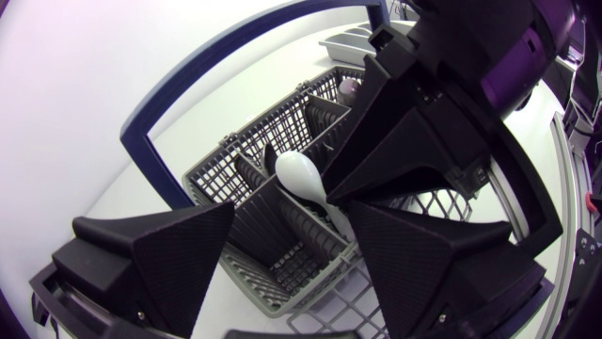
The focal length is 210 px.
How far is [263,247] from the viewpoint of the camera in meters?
0.185

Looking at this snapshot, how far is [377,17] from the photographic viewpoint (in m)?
0.140

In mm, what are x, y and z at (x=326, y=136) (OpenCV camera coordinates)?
(31, -16, 190)

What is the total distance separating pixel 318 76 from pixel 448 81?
0.619 ft

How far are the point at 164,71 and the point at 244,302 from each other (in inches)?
23.07

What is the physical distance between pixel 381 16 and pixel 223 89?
540 millimetres

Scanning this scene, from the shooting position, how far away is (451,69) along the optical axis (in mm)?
59

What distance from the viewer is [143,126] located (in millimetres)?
82

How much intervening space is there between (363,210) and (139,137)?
0.366 feet

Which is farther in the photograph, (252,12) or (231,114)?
(252,12)

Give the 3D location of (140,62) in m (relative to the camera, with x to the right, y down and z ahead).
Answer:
(-0.407, -0.245, 0.429)

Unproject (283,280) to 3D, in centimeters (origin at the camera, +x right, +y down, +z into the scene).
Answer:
(-0.9, 12.9, 19.0)

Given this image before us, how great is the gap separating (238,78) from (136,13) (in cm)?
38.4

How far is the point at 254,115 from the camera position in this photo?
1.445 feet

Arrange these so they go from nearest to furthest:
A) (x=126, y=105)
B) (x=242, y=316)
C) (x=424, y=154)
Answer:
(x=424, y=154), (x=242, y=316), (x=126, y=105)

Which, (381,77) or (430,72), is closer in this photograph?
(430,72)

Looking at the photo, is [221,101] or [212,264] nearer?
[212,264]

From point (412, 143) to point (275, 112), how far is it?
0.580 feet

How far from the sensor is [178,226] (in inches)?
2.20

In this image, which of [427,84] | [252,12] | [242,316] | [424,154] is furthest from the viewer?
[252,12]

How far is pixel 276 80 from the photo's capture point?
53.1cm

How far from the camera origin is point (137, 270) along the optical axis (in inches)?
1.38

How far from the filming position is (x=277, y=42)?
29.21 inches
